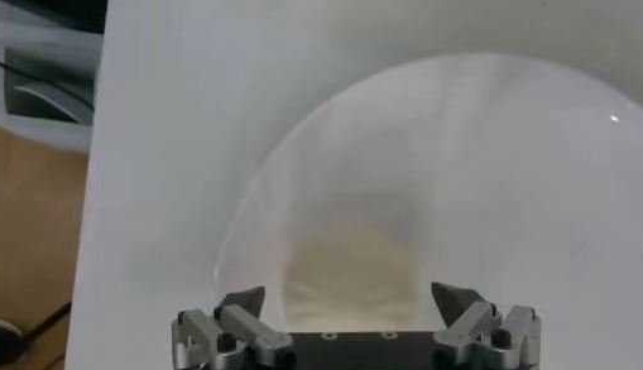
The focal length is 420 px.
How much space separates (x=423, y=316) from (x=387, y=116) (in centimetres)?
12.5

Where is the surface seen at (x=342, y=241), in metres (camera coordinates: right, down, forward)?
(0.013, 0.035, 0.254)

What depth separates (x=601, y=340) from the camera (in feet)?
0.84

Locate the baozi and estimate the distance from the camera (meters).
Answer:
(346,268), 0.255 meters

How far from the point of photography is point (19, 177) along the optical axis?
0.98 m

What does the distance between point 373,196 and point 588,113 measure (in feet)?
0.45

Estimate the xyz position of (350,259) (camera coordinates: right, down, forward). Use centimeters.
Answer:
(1.8, 4.6, 25.5)

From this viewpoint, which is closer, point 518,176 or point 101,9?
point 518,176

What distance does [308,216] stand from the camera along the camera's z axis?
250mm

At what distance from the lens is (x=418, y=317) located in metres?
0.26

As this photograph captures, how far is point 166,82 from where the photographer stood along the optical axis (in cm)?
26.3

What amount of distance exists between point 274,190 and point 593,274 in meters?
0.20

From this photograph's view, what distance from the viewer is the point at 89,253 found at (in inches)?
10.29

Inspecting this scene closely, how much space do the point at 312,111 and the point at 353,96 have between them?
0.110ft

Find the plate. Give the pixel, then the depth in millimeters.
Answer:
(529,185), 252 millimeters

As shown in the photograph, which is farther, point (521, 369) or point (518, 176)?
point (518, 176)

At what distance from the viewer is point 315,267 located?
0.833ft

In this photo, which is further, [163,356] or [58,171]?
[58,171]

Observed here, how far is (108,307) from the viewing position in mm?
262
